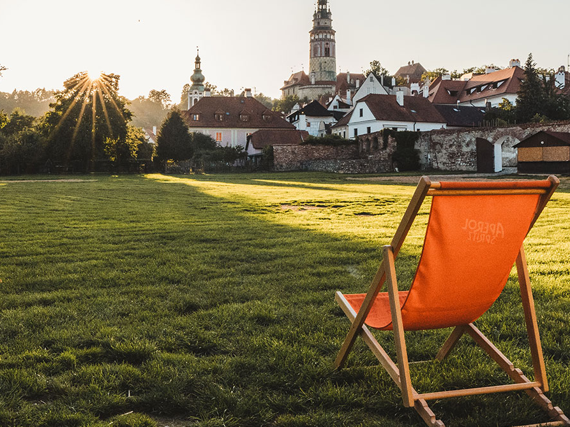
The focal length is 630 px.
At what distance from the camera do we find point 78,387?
3479 mm

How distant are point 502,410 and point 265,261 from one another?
4.65 metres

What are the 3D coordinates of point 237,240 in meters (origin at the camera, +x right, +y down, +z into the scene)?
(-0.76, 0.42, 9.82)

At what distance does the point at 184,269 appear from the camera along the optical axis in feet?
23.6

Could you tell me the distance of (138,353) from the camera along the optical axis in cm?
414

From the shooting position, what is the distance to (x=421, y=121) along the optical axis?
6940cm

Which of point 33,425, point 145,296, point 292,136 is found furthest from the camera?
point 292,136

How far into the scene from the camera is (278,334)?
4640 millimetres

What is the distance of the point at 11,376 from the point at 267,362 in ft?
5.16

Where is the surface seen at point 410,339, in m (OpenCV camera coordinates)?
(0.85, 0.89, 4.60)

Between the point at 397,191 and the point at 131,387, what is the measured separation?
19574 millimetres

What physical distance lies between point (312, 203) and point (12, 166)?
3622 centimetres

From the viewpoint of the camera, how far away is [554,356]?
4.35 m

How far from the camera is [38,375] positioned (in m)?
3.60

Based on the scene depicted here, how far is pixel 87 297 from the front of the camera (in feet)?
18.8

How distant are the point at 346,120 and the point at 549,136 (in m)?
36.7

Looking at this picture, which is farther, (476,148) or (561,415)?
(476,148)

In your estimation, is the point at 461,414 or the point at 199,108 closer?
the point at 461,414

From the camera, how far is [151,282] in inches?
256

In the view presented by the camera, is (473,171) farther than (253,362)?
Yes

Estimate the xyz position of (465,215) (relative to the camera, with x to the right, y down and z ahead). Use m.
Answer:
(0.87, 0.01, 3.26)

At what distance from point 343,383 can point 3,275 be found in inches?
178

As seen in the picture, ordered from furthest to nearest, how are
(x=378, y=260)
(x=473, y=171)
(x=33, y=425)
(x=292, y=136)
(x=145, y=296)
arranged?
1. (x=292, y=136)
2. (x=473, y=171)
3. (x=378, y=260)
4. (x=145, y=296)
5. (x=33, y=425)
